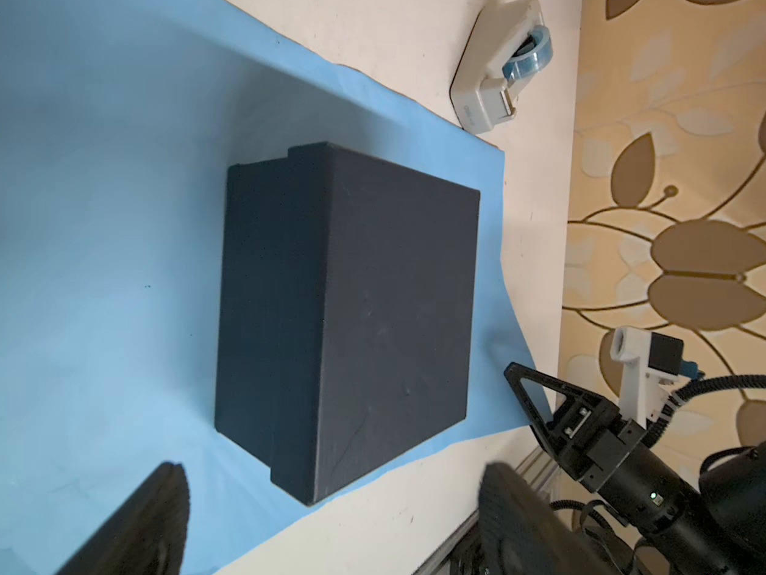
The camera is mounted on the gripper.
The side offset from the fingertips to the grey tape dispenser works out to 6.0 in right.
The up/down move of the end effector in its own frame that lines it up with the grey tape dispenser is 2.5 in up.
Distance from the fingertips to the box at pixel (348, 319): 3.0 in.
